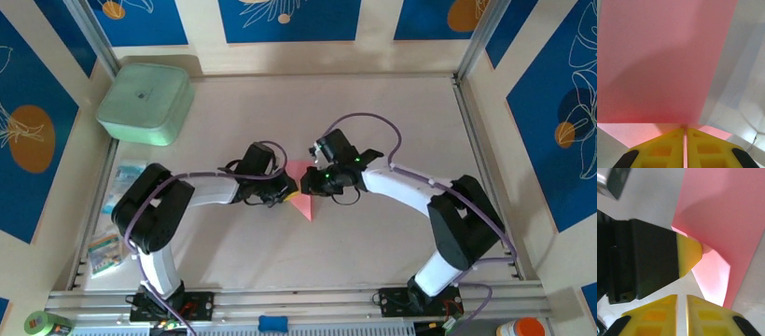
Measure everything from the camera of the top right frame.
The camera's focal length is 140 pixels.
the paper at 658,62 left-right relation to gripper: Left
